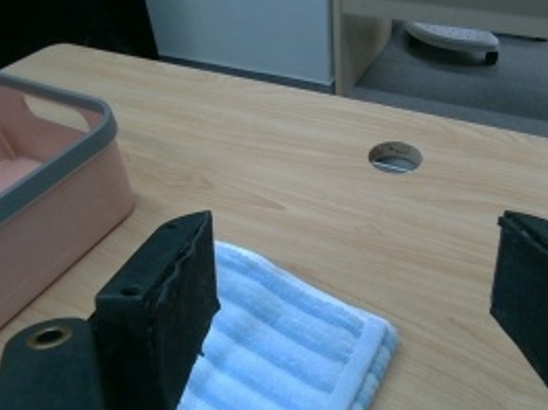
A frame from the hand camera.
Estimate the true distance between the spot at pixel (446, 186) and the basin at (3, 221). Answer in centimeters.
32.4 centimeters
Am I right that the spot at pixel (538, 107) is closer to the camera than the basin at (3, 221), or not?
No
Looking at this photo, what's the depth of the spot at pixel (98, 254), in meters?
0.362 meters
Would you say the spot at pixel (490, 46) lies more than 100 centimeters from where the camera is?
Yes
